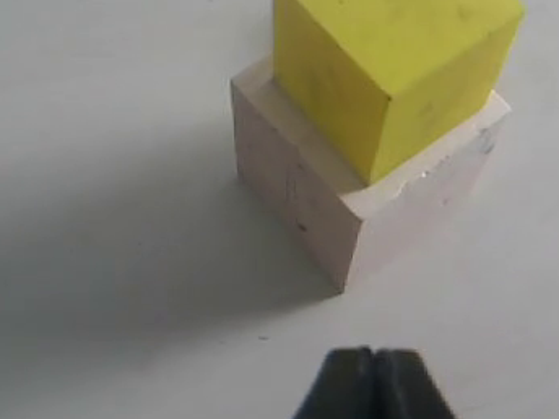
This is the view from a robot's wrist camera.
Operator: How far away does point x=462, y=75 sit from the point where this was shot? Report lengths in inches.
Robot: approximately 10.2 inches
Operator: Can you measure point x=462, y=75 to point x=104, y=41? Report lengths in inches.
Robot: approximately 8.5 inches
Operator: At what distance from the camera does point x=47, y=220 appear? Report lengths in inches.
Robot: approximately 14.5 inches
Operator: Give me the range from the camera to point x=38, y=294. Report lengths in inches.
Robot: approximately 13.9 inches
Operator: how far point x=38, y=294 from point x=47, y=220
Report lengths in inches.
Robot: approximately 1.4 inches
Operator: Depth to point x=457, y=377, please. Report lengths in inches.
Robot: approximately 13.3 inches
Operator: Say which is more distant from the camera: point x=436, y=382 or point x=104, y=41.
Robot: point x=104, y=41
